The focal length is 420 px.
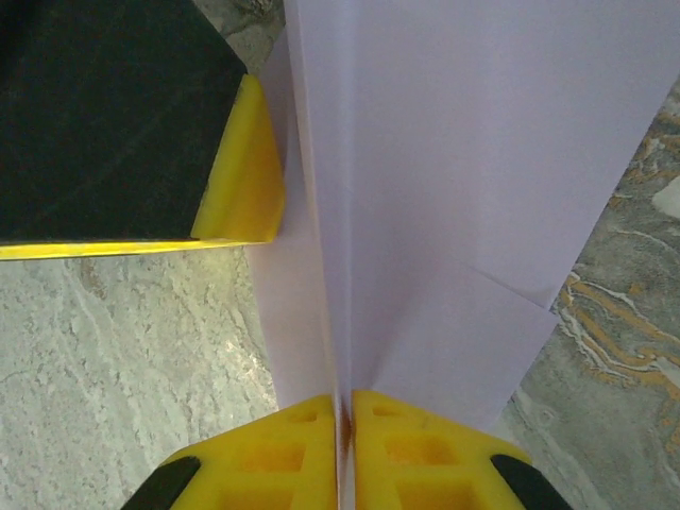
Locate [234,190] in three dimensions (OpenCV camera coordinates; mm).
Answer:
(-20, -12, 79)

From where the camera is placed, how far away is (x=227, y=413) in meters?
0.115

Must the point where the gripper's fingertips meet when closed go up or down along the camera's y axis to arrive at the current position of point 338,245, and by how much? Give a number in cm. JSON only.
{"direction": "up", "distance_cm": 3.8}

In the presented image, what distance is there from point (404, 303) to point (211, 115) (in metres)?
0.061

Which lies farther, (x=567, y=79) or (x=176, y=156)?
(x=567, y=79)

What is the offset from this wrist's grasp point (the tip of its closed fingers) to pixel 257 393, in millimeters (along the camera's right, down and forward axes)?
(-24, 2, 19)

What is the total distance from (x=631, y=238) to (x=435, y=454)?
65mm

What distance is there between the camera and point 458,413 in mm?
98

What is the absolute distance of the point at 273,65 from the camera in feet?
0.393

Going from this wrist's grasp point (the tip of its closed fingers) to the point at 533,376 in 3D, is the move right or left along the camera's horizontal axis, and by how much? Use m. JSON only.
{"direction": "right", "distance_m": 0.043}

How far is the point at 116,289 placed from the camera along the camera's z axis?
0.129 metres

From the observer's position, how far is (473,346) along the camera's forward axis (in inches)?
3.85

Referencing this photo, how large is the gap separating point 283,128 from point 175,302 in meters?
0.060

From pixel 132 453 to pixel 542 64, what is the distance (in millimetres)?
153

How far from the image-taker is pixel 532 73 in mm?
97

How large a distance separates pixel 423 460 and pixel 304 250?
6.0 centimetres

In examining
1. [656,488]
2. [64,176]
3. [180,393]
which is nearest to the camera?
[64,176]

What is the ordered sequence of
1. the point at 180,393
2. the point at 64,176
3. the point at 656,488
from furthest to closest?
the point at 180,393
the point at 656,488
the point at 64,176

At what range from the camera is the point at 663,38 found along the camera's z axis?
0.091 metres

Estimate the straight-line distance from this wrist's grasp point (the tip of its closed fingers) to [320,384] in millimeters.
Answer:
17

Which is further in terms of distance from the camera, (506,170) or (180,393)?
(180,393)

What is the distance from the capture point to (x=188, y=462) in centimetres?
6.2

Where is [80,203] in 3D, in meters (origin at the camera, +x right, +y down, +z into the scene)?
(-0.038, -0.008, 0.060)

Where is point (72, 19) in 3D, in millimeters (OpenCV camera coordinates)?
(-39, -34, 60)

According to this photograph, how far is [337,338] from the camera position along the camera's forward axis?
0.107 meters

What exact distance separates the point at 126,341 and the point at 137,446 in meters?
0.031

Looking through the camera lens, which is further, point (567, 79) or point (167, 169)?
point (567, 79)
